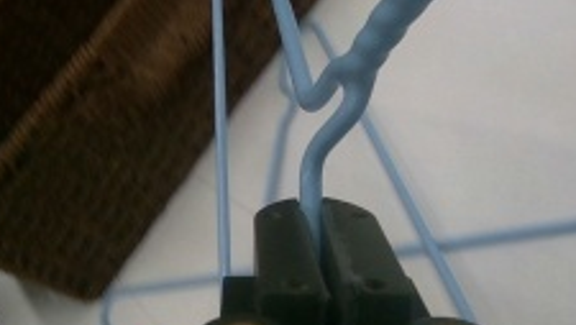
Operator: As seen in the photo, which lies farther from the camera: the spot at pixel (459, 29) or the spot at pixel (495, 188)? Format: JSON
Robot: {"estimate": "spot at pixel (459, 29)"}
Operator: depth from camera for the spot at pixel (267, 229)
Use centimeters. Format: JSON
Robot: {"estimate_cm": 10}
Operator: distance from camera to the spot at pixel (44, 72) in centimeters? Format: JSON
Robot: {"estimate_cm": 56}
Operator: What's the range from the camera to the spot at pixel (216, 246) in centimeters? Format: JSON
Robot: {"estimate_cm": 34}
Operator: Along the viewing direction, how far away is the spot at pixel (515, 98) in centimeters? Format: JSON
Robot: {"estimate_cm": 27}
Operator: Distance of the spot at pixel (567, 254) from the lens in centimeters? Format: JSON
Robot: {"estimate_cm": 22}
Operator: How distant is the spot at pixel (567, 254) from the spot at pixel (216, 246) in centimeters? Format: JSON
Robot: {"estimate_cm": 20}
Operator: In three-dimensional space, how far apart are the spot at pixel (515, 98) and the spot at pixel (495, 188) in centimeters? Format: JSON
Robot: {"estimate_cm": 5}
